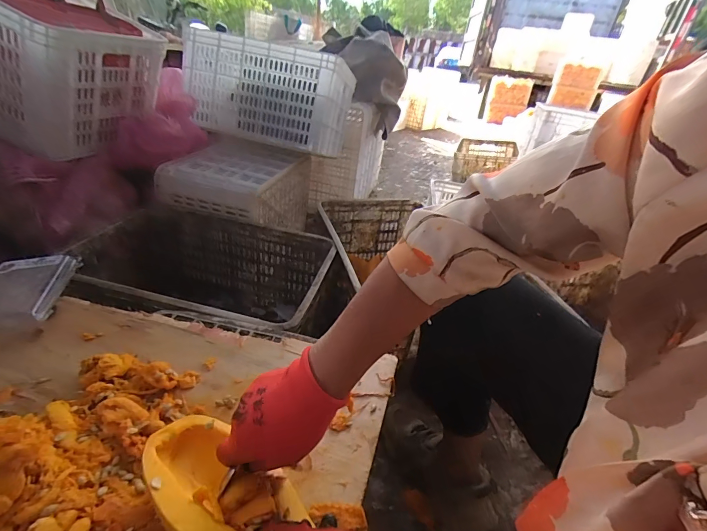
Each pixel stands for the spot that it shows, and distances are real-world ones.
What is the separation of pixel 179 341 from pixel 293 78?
869 mm

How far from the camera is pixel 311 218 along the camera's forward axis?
1562mm

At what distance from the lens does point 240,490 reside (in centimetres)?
32.1

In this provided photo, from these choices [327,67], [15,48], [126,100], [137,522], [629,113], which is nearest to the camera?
[629,113]

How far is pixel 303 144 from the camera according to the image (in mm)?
1139

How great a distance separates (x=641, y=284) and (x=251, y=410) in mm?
302

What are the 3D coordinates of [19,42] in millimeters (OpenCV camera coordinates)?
(-609, -406, 657)

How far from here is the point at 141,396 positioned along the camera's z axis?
1.481ft

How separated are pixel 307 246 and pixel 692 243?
0.785m

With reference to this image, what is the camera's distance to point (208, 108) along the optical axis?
3.727 ft

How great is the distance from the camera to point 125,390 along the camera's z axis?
45.3 centimetres

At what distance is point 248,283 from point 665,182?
37.14 inches

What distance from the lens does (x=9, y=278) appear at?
55.6cm

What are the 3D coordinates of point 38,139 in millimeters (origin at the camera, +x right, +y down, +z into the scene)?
(-671, -267, 768)

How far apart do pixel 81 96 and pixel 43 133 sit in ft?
0.374

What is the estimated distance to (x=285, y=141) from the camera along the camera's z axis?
1117 millimetres

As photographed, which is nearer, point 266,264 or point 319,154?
point 266,264

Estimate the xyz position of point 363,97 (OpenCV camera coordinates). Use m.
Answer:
(0.043, -0.705, 1.514)

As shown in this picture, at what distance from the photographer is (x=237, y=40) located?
1.059 meters

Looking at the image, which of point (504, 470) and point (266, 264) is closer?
point (504, 470)

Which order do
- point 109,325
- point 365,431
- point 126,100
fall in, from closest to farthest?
point 365,431
point 109,325
point 126,100

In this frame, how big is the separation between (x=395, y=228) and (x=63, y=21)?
3.220ft

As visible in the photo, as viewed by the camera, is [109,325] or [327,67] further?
[327,67]
